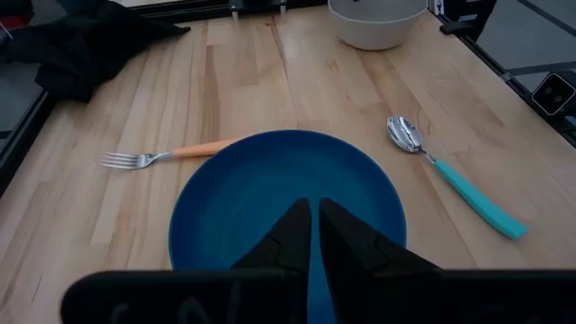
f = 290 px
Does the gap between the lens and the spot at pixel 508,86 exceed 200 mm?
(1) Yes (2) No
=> (1) Yes
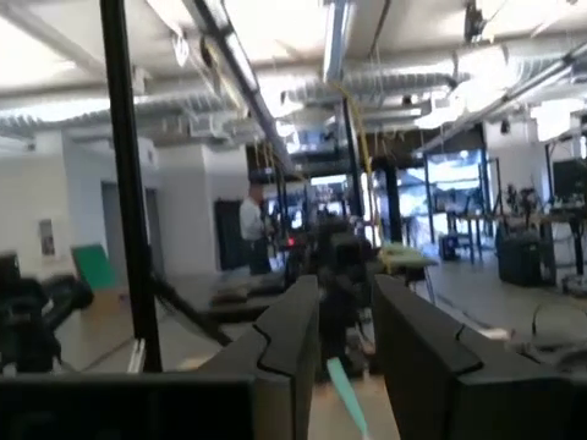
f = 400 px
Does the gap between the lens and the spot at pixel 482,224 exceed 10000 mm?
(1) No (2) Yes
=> (1) No
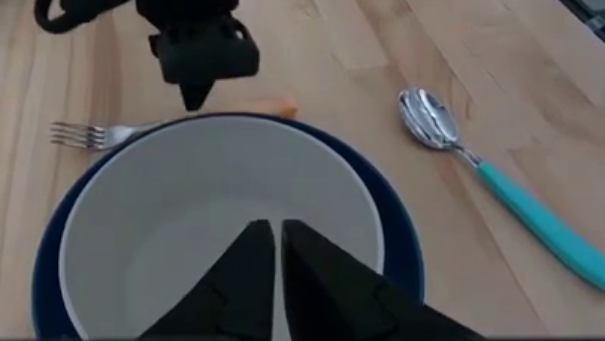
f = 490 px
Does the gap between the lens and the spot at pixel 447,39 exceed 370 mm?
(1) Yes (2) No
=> (1) Yes
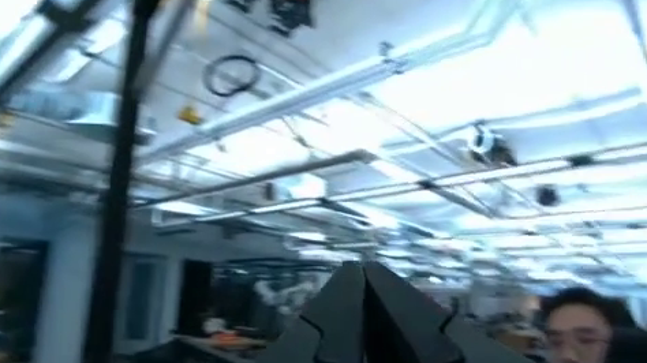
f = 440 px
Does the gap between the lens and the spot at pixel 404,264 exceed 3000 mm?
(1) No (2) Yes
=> (2) Yes
